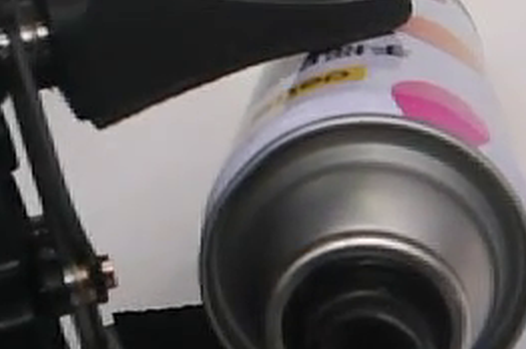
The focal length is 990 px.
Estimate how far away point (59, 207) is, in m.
0.18
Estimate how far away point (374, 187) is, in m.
0.15
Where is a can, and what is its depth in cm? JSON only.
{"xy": [368, 161], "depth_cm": 15.4}
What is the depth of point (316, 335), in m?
0.15
